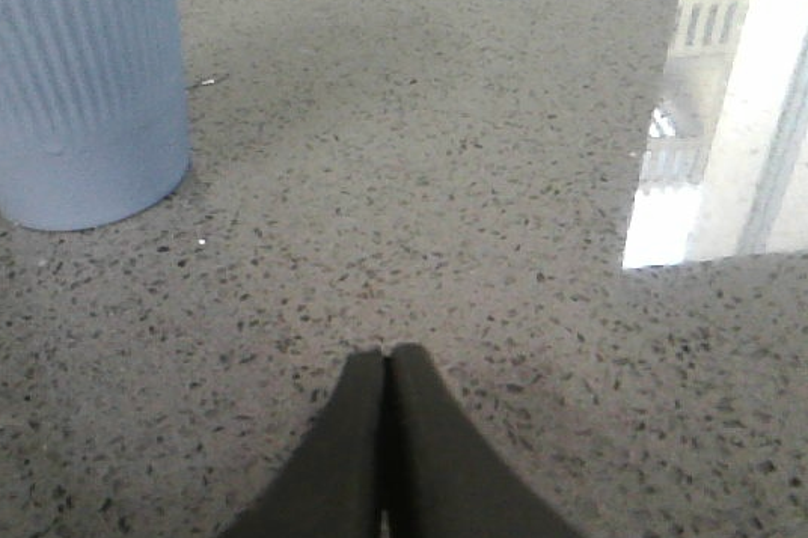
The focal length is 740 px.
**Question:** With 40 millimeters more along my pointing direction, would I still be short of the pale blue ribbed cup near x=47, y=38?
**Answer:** yes

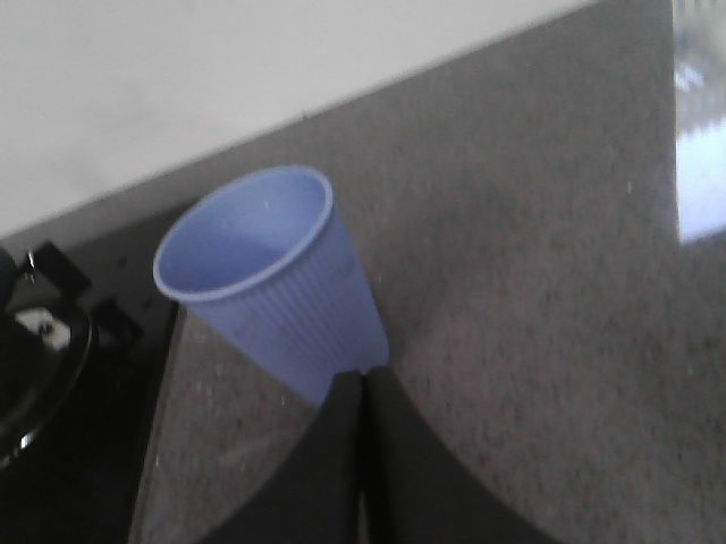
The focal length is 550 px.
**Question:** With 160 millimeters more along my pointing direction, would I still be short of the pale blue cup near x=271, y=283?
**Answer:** no

